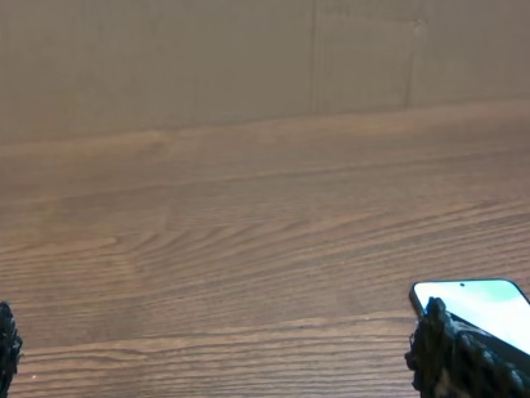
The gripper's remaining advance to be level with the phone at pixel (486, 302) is 15.2 cm.
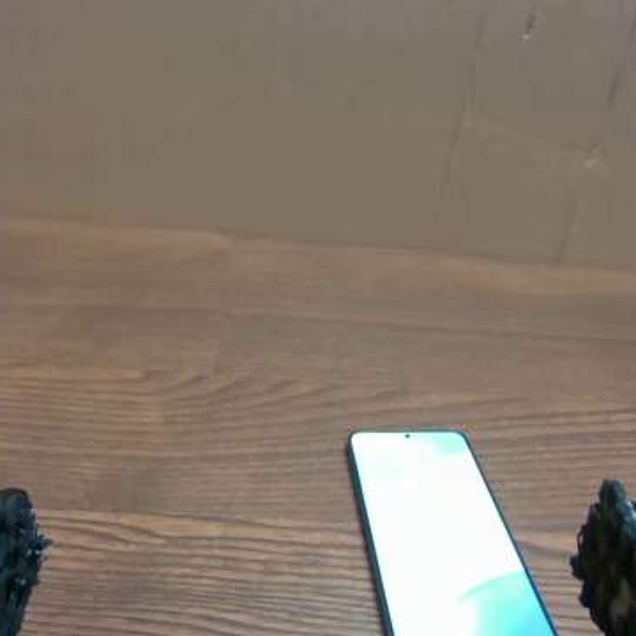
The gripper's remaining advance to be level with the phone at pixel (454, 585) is 11.7 cm.
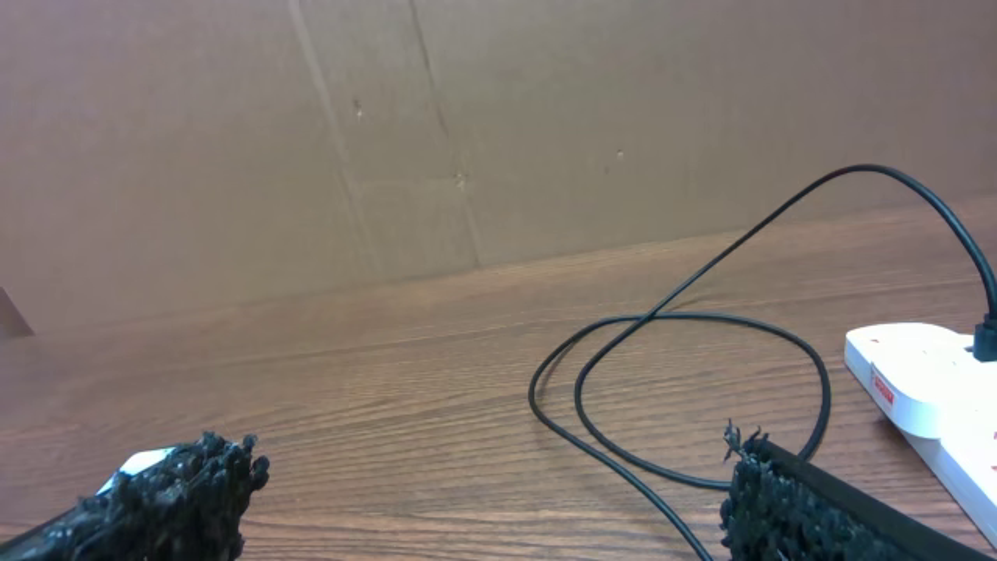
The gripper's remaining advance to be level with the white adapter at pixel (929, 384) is 15.5 cm.
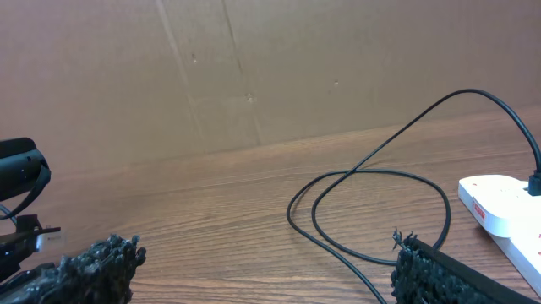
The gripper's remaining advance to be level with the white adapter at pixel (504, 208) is 15.0 cm.
